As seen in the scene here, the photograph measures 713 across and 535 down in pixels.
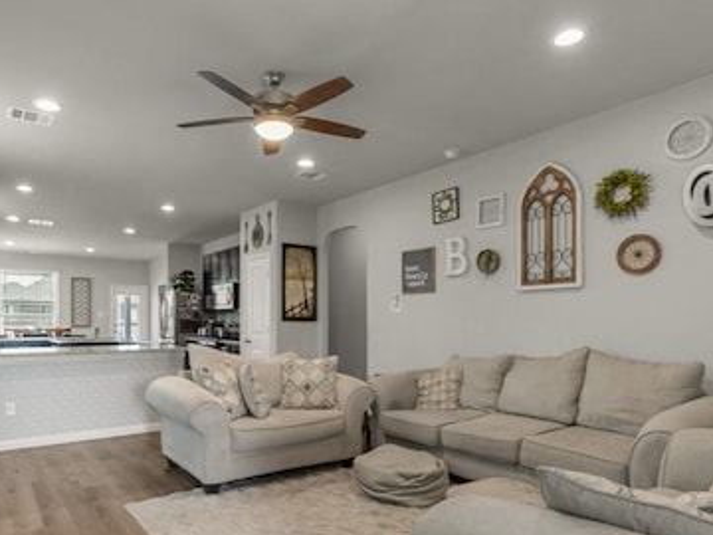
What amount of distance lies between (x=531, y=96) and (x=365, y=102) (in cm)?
106

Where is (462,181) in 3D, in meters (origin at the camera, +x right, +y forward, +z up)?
(0.90, 4.83, 0.75)

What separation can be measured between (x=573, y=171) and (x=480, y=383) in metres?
1.71

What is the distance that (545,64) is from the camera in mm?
3122

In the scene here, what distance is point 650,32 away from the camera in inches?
113

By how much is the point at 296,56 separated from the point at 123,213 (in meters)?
4.75

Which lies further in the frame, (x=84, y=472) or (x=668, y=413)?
(x=84, y=472)

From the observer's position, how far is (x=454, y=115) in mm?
3801

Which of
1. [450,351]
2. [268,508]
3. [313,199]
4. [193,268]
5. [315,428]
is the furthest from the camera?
[193,268]

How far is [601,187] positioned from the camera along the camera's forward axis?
3.86 m

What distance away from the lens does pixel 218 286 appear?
8413mm

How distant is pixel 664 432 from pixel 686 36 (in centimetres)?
198

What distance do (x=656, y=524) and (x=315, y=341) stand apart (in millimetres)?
5271

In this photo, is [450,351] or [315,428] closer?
[315,428]

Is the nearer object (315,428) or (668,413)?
(668,413)

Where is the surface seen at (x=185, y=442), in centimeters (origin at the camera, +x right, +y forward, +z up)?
(-123, 346, -125)

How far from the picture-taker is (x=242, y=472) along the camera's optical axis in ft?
10.9

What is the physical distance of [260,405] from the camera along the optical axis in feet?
11.8

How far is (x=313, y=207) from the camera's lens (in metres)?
6.44

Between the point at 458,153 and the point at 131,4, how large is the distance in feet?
9.92

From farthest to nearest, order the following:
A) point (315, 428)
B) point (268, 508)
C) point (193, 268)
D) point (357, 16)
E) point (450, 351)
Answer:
point (193, 268) → point (450, 351) → point (315, 428) → point (268, 508) → point (357, 16)

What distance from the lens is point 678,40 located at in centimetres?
296

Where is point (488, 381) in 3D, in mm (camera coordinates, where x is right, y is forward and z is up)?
(970, 4086, -884)
